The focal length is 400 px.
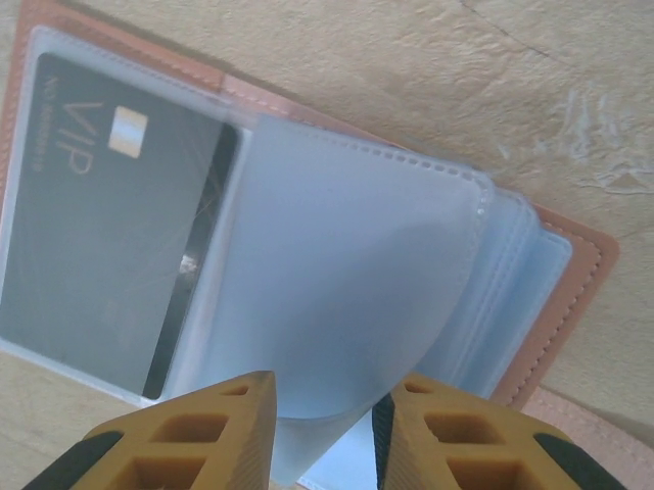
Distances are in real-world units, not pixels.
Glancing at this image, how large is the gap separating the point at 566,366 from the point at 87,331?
5.59 inches

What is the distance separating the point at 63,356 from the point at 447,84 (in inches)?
5.72

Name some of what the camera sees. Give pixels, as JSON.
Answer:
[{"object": "clear sleeve", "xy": [347, 286]}]

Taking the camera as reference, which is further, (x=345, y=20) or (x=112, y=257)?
(x=112, y=257)

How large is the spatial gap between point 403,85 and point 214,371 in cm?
8.9

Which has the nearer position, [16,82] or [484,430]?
[484,430]

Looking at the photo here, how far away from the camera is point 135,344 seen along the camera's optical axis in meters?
0.127

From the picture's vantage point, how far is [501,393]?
106mm

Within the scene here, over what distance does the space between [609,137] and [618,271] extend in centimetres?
3.1

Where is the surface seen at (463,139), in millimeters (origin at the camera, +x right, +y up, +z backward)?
(32, 24, -94)

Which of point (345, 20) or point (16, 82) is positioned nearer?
point (345, 20)

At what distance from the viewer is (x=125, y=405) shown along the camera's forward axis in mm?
135

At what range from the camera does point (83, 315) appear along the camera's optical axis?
13.0cm

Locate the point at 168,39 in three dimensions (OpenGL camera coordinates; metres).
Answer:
(-0.040, 0.052, -0.103)

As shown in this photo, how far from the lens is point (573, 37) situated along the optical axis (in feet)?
0.278

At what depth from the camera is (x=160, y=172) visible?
10.9cm

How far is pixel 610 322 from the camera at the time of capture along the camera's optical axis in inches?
3.79

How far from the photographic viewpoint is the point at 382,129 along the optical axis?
0.318 ft
